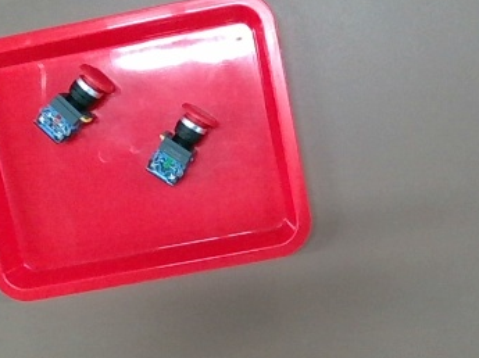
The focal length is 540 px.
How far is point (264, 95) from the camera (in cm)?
55.2
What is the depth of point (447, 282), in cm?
57.2
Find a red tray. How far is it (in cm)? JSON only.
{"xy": [74, 215], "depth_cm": 57.0}
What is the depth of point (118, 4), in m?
0.545
